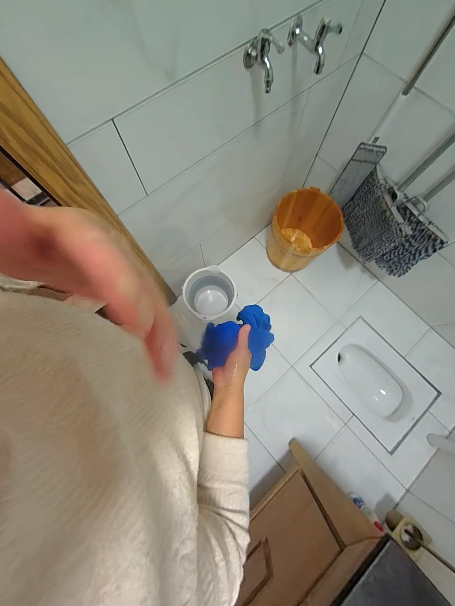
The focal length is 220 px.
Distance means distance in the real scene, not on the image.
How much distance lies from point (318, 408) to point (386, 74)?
5.108 ft

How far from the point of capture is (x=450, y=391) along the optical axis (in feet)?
4.555

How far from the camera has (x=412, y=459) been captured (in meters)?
1.222

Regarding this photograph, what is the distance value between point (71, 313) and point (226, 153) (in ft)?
2.262

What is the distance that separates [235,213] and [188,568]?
3.518 feet

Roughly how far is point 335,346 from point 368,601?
3.546ft

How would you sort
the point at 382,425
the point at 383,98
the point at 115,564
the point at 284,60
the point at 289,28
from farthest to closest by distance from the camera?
the point at 382,425
the point at 383,98
the point at 284,60
the point at 289,28
the point at 115,564

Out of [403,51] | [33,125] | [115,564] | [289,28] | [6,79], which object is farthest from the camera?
[403,51]

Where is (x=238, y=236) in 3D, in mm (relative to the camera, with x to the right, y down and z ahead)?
(64, -396, 1306)

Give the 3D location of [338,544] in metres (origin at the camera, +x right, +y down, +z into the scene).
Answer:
(0.295, 0.641, 0.586)

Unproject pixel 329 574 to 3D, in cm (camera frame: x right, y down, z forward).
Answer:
(25.0, 66.5, 54.0)

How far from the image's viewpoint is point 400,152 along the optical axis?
2.974 ft

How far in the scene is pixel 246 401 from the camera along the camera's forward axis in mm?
1268

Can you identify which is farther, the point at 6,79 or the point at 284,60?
the point at 284,60

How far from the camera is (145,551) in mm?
126

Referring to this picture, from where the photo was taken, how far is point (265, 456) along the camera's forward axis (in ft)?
3.939

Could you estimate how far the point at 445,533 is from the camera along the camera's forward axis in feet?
3.028

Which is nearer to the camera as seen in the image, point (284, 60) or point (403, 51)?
point (284, 60)

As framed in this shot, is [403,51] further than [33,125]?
Yes

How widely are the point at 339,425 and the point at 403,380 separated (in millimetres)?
508

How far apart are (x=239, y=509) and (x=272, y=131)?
3.358ft

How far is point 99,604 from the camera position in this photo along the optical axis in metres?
0.111

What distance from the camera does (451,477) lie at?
1.050m
